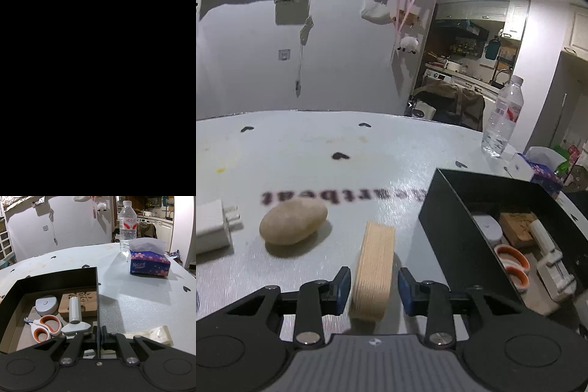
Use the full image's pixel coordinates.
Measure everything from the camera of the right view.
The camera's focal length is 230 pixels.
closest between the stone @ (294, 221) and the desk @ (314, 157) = stone
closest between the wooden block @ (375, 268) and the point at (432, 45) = wooden block @ (375, 268)
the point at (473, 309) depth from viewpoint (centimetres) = 7.9
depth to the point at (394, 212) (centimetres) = 26.2
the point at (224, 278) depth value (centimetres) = 14.1
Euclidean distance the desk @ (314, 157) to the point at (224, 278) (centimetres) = 22.6
